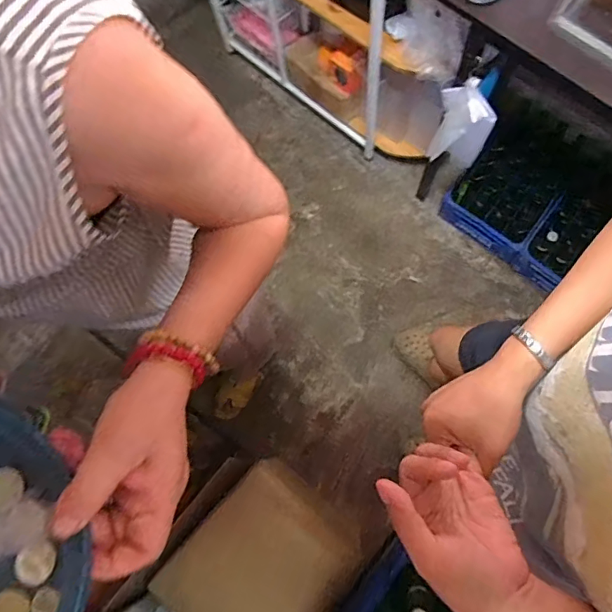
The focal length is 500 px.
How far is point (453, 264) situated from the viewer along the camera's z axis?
1.438 m

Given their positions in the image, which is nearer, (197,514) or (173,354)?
(173,354)

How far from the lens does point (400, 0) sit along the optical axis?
1080 millimetres

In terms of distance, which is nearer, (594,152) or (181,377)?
(181,377)

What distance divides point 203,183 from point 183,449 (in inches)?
7.72

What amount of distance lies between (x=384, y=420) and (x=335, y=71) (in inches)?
38.98

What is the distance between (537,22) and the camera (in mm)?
780

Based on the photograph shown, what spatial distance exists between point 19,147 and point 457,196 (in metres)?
1.265

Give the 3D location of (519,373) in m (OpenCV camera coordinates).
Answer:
(0.185, 0.057, 0.402)

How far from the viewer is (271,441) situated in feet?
4.373

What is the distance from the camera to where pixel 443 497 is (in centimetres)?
39.4

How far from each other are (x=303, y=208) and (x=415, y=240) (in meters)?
0.356

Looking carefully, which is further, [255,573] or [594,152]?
[594,152]

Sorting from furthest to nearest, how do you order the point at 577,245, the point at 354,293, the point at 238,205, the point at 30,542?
1. the point at 354,293
2. the point at 577,245
3. the point at 238,205
4. the point at 30,542

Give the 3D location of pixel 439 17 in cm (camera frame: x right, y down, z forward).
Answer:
(31.3, -66.9, 106.1)

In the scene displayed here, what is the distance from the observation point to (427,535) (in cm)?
34.9

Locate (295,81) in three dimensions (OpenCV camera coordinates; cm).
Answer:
(-2.0, -71.2, 154.0)

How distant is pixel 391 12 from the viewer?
109.9 cm

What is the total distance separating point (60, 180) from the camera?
329 millimetres

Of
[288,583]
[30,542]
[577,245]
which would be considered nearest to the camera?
[30,542]

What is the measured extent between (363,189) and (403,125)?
0.264 metres

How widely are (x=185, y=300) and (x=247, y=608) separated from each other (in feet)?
2.670

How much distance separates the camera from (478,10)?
2.575 feet
